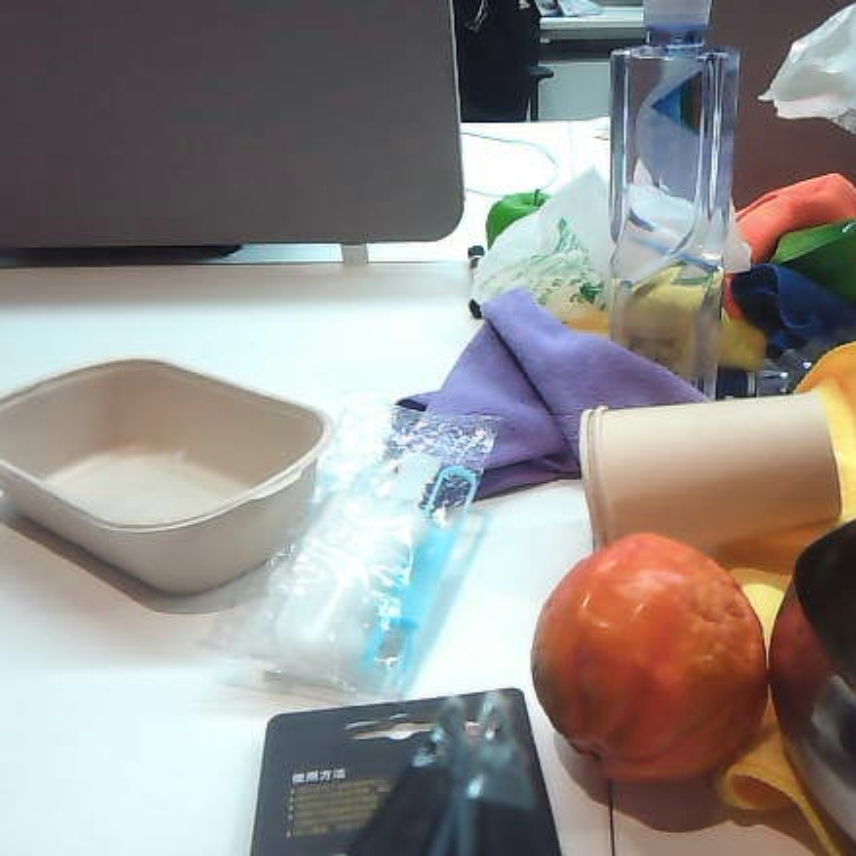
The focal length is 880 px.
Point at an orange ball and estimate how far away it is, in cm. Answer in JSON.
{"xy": [648, 640], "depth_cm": 25.7}
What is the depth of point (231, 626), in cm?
35.4
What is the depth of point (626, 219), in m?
0.467
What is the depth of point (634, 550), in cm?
28.5
